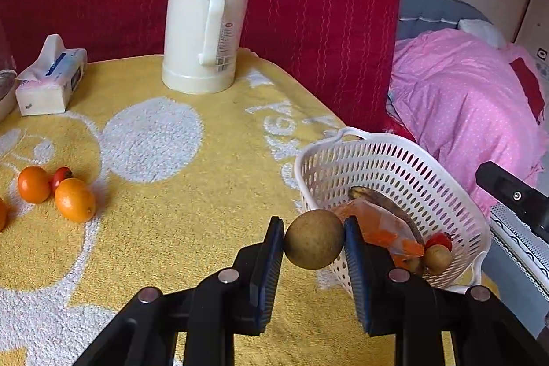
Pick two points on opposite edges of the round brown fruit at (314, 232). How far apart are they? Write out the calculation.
Physical span: about 2.8 cm
Endpoints: (314, 210), (314, 270)
Span in pixels = 270 - 210 = 60 px
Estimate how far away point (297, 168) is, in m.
0.205
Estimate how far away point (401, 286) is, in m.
0.073
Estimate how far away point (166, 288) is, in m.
0.166
